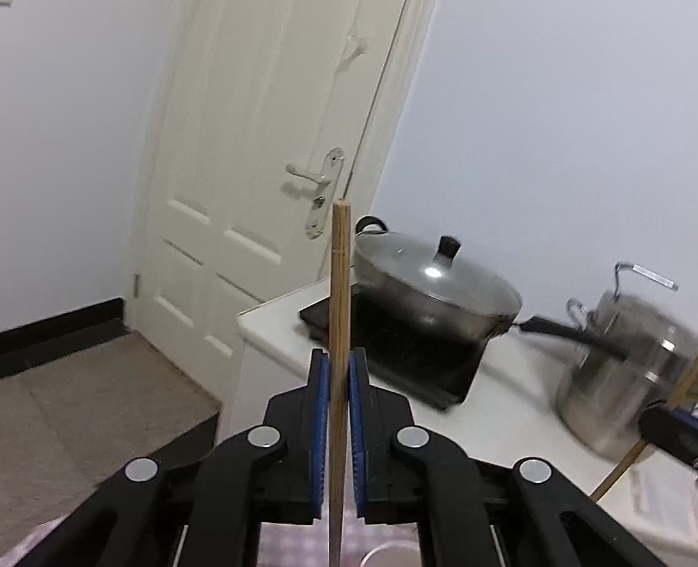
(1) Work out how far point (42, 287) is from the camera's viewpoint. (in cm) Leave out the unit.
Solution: 120.3
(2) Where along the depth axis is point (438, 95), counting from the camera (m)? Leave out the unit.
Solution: 0.844
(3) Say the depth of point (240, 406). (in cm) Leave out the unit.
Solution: 63.6
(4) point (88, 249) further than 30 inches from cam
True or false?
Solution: true
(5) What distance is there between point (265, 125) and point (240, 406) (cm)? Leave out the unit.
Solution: 81.3
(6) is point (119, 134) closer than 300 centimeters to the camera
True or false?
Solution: true
